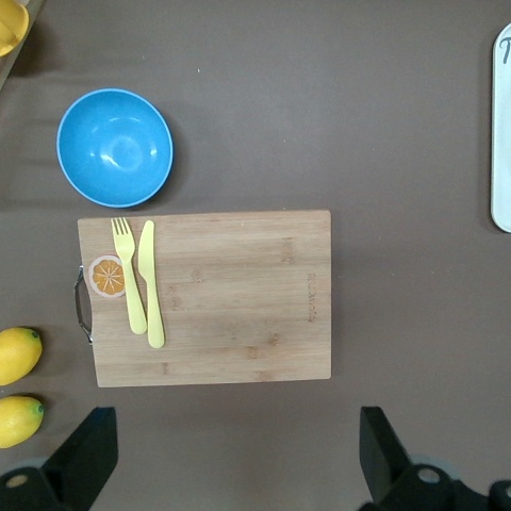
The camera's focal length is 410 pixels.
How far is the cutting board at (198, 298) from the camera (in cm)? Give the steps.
Real size ≈ 32.3 cm
Endpoints: (91, 302), (330, 294)
Size in pixels = √((330 − 91)² + (302 − 294)²) = 239 px
Depth = focal length × real size ÷ size in pixels = 410 × 32.3 ÷ 239 = 55.4 cm
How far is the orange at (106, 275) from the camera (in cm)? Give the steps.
Real size ≈ 5.6 cm
Endpoints: (106, 256), (106, 297)
Size in pixels = 297 − 256 = 41 px
Depth = focal length × real size ÷ size in pixels = 410 × 5.6 ÷ 41 = 56.0 cm
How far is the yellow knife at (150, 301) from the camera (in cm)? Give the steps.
Real size ≈ 16.5 cm
Endpoints: (144, 226), (155, 347)
Size in pixels = √((155 − 144)² + (347 − 226)²) = 121 px
Depth = focal length × real size ÷ size in pixels = 410 × 16.5 ÷ 121 = 55.9 cm
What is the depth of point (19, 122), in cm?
52.0
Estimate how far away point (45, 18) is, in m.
0.498
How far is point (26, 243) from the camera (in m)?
0.550
